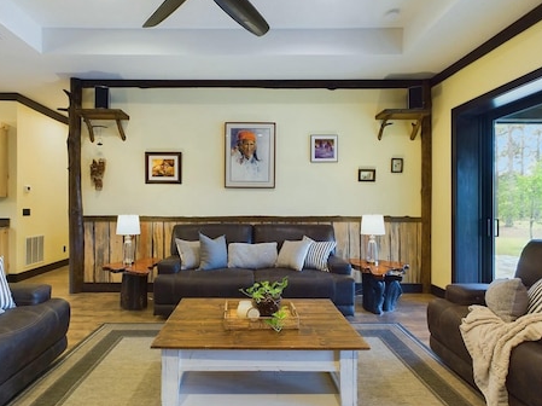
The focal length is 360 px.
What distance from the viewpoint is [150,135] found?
16.3 feet

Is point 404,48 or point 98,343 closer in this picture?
point 98,343

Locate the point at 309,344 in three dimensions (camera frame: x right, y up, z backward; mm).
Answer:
(205, -778, -1948)

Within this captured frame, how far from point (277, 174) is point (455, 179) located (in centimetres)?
226

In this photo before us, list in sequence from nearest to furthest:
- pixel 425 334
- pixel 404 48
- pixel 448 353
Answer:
pixel 448 353 < pixel 425 334 < pixel 404 48

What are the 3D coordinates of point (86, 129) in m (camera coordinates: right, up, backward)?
(-2.62, 1.03, -4.93)

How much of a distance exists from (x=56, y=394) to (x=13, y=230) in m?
4.34

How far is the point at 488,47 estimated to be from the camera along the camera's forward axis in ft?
13.1

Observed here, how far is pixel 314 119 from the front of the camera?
5.13 m

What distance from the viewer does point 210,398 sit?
2.00m

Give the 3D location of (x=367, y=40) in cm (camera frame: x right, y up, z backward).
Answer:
(109, 185, -425)

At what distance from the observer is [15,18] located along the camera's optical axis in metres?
3.54

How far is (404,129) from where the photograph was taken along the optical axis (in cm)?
526

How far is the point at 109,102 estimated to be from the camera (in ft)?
15.9

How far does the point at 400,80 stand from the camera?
16.8 ft

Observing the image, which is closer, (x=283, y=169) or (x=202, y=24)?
(x=202, y=24)

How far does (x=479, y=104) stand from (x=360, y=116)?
146 cm

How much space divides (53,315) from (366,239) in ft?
12.9

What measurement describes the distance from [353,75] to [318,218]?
6.45ft

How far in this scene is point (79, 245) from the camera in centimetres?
471

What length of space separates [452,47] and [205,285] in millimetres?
3736

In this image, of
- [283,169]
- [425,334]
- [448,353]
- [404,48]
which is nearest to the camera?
[448,353]
